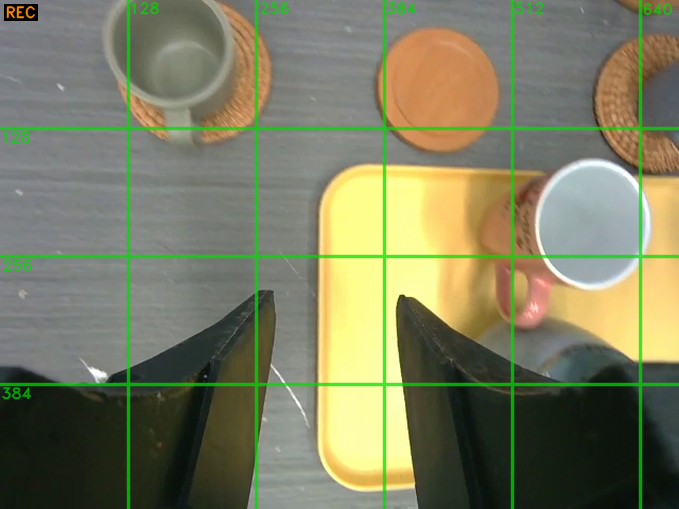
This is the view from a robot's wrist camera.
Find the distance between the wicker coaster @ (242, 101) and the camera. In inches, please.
10.9 inches.
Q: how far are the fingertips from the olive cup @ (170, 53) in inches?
8.6 inches.
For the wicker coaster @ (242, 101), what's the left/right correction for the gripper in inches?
Left: 2.5 inches.
